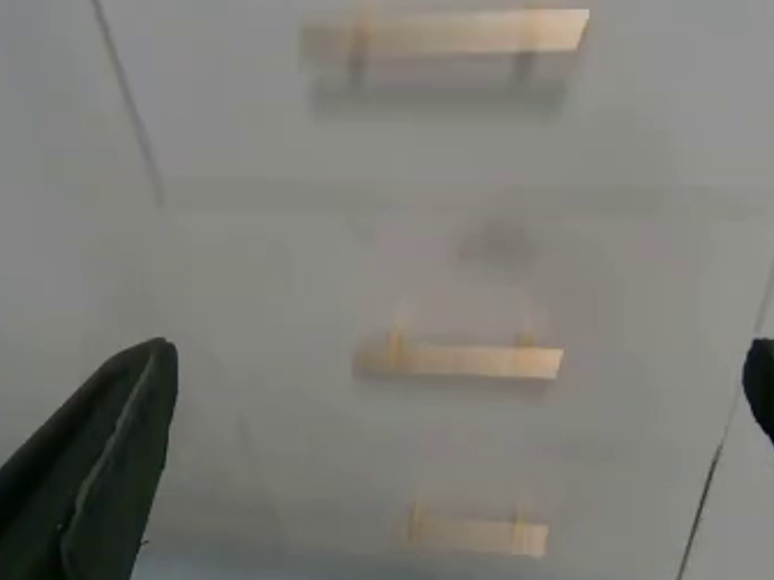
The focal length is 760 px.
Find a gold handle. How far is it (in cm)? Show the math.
Pixel: (514, 537)
Endpoints: (407, 524), (545, 536)
Size in pixels = sqrt((545 - 407)^2 + (536 - 524)^2) = 139 px
True size ≈ 13.7 cm
Depth = focal length * true size / size in pixels = 760 * 13.7 / 139 = 74.9 cm
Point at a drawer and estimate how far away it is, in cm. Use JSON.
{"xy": [678, 102], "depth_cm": 40.2}
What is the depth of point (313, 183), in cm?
47.9
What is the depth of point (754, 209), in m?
0.440
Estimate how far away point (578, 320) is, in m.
0.524
